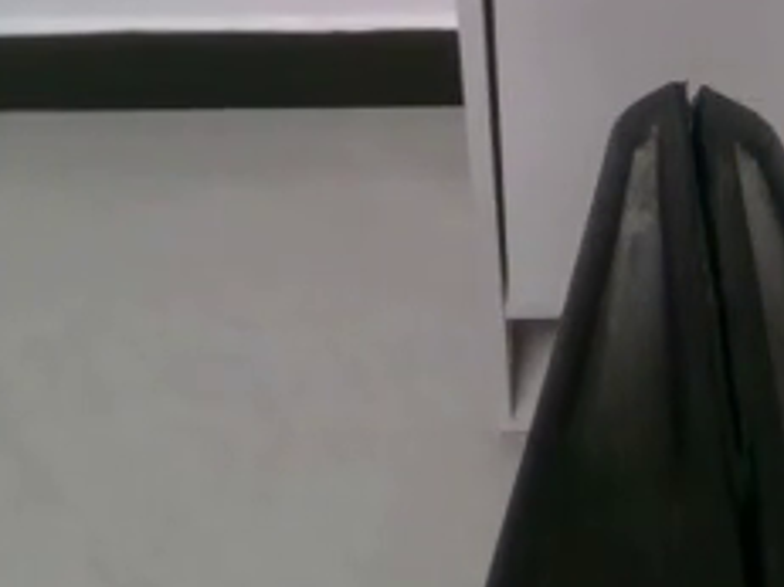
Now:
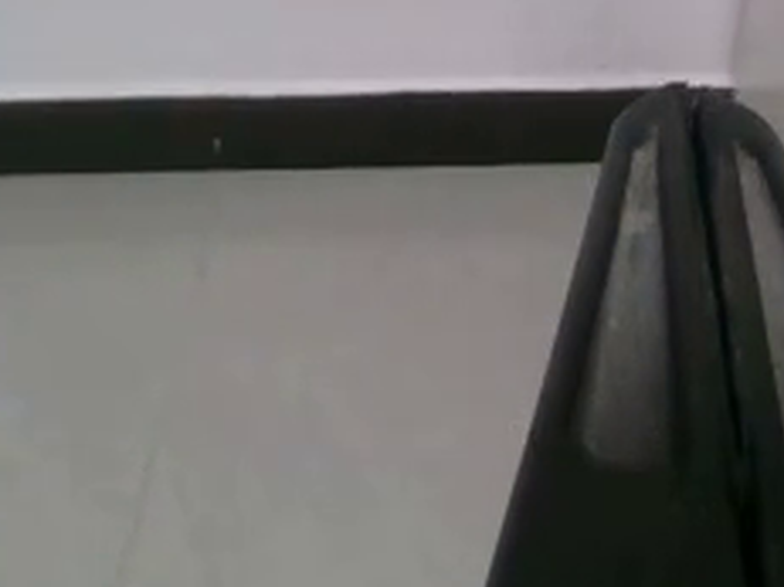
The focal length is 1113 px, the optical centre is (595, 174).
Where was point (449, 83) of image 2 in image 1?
[169, 19]
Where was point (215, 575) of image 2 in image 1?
out of view
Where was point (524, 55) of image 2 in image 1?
out of view
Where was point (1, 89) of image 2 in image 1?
out of view
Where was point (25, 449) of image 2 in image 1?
out of view
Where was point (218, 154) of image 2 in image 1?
out of view
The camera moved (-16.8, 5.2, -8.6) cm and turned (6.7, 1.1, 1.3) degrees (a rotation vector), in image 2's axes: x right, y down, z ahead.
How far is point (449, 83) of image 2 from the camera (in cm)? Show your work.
Same point in image 1: (169, 19)
Lens distortion: small
Without the rotation = (169, 19) rotated by (-6.7, -1.1, -1.3) degrees = (146, 159)
Shift in x = 146 - 449 = -303 px
Pixels from centre = 146 - 595 = -449 px
Depth = (focal length * move right - pixels from centre * move ahead) / shift = (1113 * (-16.8) - (-449) * (-8.6)) / (-303) = (-18698.4 - 3861.4) / (-303) = -22559.8 / (-303) = 74.5 cm
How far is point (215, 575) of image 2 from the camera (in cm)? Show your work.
Same point in image 1: out of view, so can't triangulate
Estimated depth ~ 58.8 cm
